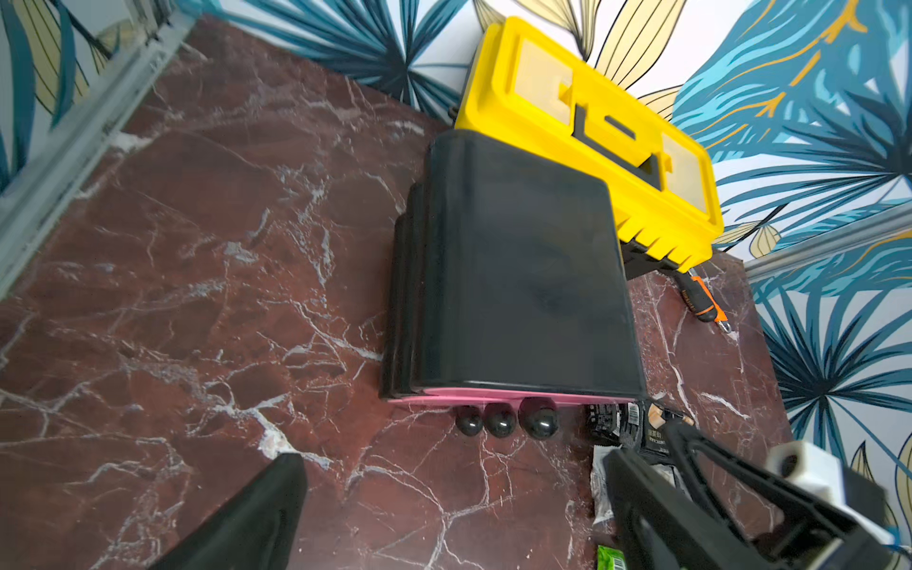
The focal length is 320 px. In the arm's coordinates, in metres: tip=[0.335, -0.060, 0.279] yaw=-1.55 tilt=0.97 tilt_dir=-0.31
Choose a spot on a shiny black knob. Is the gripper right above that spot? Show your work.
Shiny black knob: at (498, 412)
Where the gripper would land: (338, 448)
Offset right in the image ≈ 0.119 m
Offset up in the image ≈ 0.028 m
Image right, in the arm's axes = (cos(yaw), sin(yaw)) = (cos(-1.55), sin(-1.55)) = (0.021, -1.000)
Image up, in the arm's axes = (-sin(yaw), cos(yaw)) = (1.000, 0.021)
Move = offset right × image right + offset up × image up = 0.119 × (0.021, -1.000) + 0.028 × (1.000, 0.021) = (0.030, -0.118) m
Goal = tip + move = (0.335, -0.060) + (0.030, -0.118) = (0.365, -0.178) m
Length of the move = √(0.030² + (-0.118)²) = 0.122 m
Lined up (within 0.02 m)? 0.122 ≥ 0.02, so no
